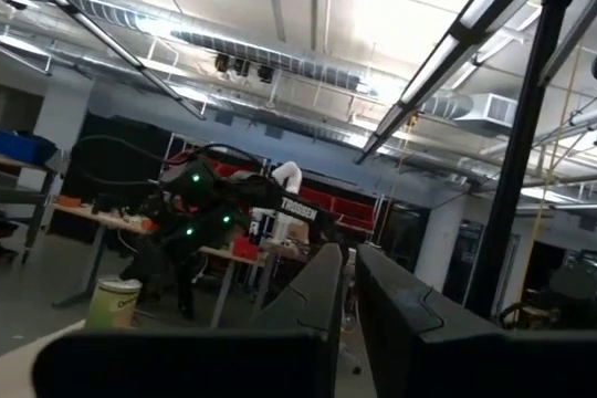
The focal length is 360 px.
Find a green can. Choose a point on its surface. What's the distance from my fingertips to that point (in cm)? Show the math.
Where the fingertips would meet: at (354, 264), depth ≈ 11.0 cm
Green can: at (112, 309), depth ≈ 57.9 cm
Forward = object depth − fingertip depth = 57.9 − 11.0 = 46.9 cm
Right of the fingertips ≈ -35.2 cm
Down from the fingertips ≈ 15.5 cm
Straight-line distance = √(forward² + right² + down²) = √(46.9² + (-35.2)² + 15.5²) = 60.7 cm
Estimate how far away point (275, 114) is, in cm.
476.2
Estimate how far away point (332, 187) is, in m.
5.018
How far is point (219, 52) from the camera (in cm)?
394.0
